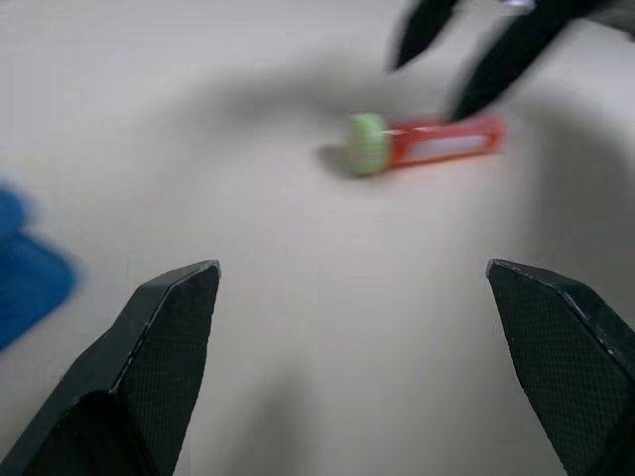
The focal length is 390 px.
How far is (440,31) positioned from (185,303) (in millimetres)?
234

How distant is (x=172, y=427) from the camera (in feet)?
0.227

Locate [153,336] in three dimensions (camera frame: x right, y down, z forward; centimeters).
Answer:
(-2.7, 1.6, 6.4)

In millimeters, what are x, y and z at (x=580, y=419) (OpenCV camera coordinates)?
(44, 31, 65)

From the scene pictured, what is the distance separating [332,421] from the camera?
130mm

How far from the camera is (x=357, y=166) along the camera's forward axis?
0.747 ft

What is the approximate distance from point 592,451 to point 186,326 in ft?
0.241

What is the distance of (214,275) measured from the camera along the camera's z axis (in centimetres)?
9.6

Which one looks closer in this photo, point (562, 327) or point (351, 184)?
point (562, 327)

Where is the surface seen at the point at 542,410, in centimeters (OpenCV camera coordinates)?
(4.4, 3.4, 7.6)

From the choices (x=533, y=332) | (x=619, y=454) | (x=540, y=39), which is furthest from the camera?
(x=540, y=39)

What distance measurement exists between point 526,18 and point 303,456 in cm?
20.4

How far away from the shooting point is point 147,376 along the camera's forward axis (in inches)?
2.45

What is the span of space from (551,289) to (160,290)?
2.88 inches

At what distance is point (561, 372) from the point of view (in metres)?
0.070

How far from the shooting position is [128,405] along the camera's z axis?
5.7cm

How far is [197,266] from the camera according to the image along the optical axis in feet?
0.298

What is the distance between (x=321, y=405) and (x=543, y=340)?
80 millimetres

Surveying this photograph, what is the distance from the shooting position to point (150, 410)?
63 millimetres

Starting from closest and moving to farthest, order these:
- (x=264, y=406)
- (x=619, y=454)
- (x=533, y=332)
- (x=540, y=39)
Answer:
(x=619, y=454) → (x=533, y=332) → (x=264, y=406) → (x=540, y=39)

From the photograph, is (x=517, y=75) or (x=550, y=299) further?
(x=517, y=75)

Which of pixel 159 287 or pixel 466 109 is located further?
pixel 466 109
